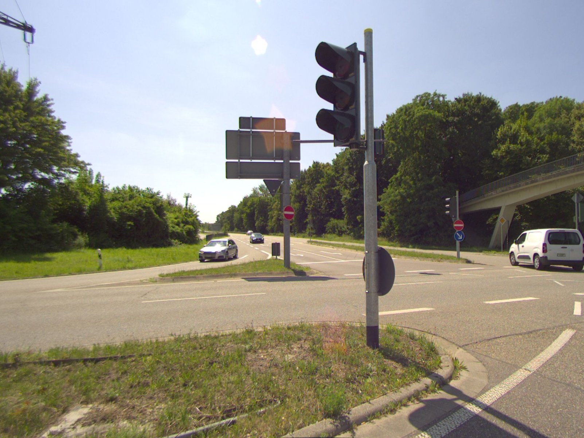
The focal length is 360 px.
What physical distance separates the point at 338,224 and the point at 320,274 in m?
54.9

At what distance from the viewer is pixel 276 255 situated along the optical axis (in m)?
22.0

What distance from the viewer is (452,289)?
901 centimetres

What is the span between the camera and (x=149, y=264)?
2082 centimetres

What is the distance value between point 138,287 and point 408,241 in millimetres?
36371

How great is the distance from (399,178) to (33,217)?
3774 centimetres

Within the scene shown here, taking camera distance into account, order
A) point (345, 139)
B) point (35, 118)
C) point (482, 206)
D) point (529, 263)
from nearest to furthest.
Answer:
point (345, 139)
point (529, 263)
point (35, 118)
point (482, 206)

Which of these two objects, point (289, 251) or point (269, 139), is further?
point (289, 251)

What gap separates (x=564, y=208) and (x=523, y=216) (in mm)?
3639

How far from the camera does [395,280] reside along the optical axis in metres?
11.2

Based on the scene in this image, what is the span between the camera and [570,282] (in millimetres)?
9942

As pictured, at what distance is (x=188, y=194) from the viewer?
42260 millimetres

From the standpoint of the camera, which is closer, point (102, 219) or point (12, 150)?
point (12, 150)

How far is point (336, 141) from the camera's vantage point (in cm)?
435

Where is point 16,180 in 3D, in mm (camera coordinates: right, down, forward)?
(-17411, -2310, 24134)

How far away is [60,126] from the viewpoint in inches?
1072

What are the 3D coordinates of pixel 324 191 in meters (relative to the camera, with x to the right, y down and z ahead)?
(7.03, -5.74, 76.69)

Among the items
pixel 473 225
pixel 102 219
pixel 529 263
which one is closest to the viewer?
pixel 529 263

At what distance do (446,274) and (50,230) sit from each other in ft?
75.0

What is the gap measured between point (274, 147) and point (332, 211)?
61.9 m

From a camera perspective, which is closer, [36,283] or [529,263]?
[36,283]

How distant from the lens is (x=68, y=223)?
27681mm

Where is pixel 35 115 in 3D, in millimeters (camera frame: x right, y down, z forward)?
(-16203, -6341, 24122)
